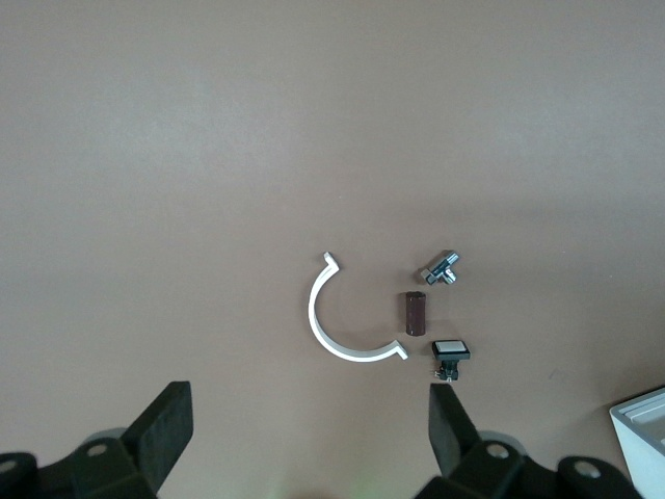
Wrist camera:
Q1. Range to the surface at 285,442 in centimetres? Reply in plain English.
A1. Relative to the camera, the surface at 285,442 sits at a depth of 66.1 cm.

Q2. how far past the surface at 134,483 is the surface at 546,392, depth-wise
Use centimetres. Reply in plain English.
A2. The front-to-back separation from the surface at 134,483 back to the surface at 546,392 is 56.1 cm.

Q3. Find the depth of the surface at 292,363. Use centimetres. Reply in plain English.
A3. The distance between the lens and the surface at 292,363 is 63.1 cm.

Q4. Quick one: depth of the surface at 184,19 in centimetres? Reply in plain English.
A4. The surface at 184,19 has a depth from the camera of 52.6 cm.

